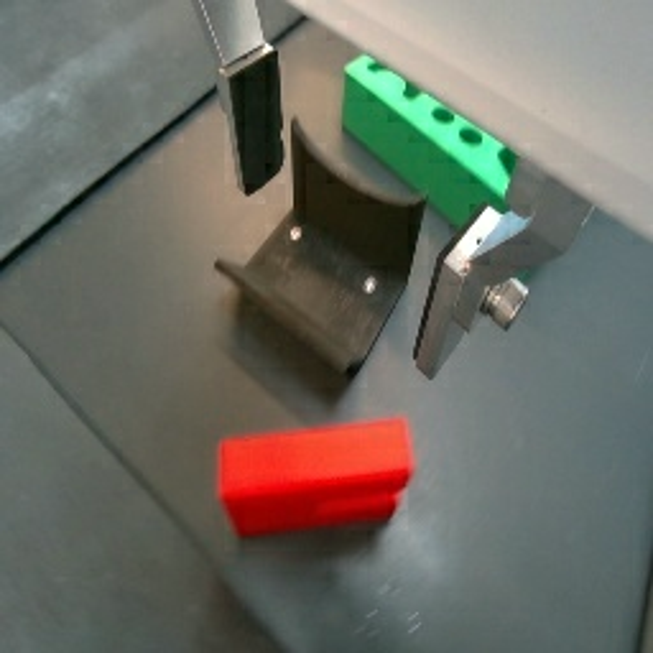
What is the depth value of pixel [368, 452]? 211 millimeters
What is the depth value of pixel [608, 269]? 356 millimeters
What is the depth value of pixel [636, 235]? 374 millimeters
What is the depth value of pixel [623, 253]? 364 millimeters
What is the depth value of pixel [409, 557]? 248 millimeters
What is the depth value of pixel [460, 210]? 361 millimeters
